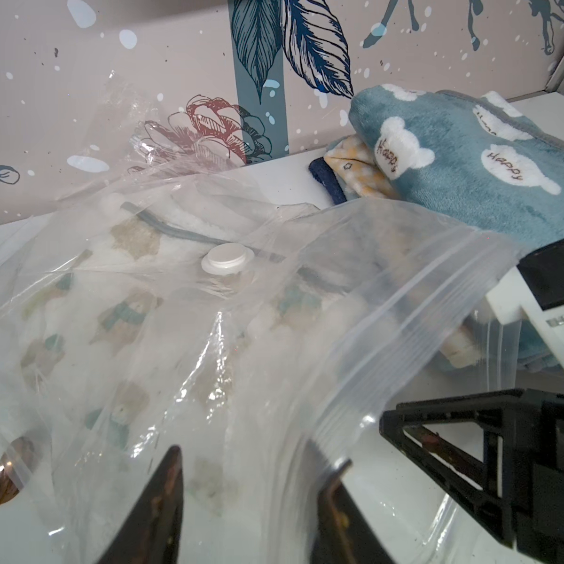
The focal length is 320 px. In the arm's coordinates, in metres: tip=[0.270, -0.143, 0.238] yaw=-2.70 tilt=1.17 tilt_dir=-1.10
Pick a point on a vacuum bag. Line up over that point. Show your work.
Vacuum bag: pixel (107, 342)
Where the gripper would land: (261, 521)
Gap right in the picture ≈ -0.161 m
Gap up in the picture ≈ 0.149 m
Picture right, in the arm's axes = (cos(yaw), sin(yaw)) = (cos(-2.70), sin(-2.70)) = (-0.904, -0.427)
Picture up, in the arm's axes = (-sin(yaw), cos(yaw)) = (0.427, -0.904)
Move = gap right × picture right + gap up × picture up = -0.161 × (-0.904, -0.427) + 0.149 × (0.427, -0.904) = (0.209, -0.066) m
Goal = tip + move = (0.270, -0.143) + (0.209, -0.066) = (0.479, -0.209) m
Length of the move = √(0.209² + (-0.066)²) = 0.219 m
Already lined up (within 0.02 m)? 0.219 ≥ 0.02, so no
